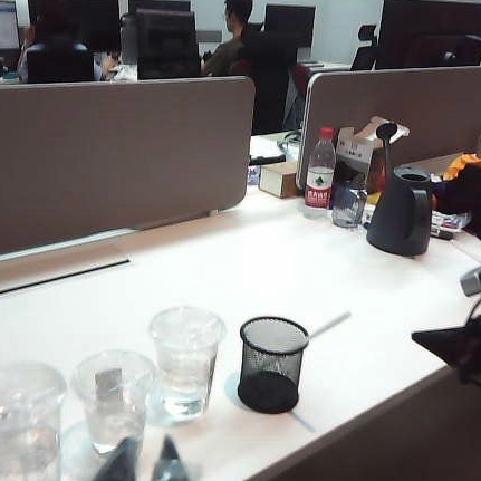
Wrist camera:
Using top-left origin pixel coordinates, which of the small coffee cup seen at (113, 398) or the straw seen at (329, 324) has the maximum vertical coordinate? Answer: The small coffee cup
If the image's left-right axis were kept as is, which side of the small coffee cup seen at (113, 398) would the straw seen at (329, 324) be on: left or right? Answer: Right
Does the straw seen at (329, 324) fall short of being as far from the camera as the small coffee cup seen at (113, 398)? Answer: No
If a second camera were placed far out along the first camera's view direction, facing back at it, which object would it see as closer, the straw seen at (329, 324) or the small coffee cup seen at (113, 398)? Answer: The straw
In image terms, which way, right or left, should the gripper shift to go from the small coffee cup seen at (113, 398) over to the straw seen at (329, 324)? Answer: Right
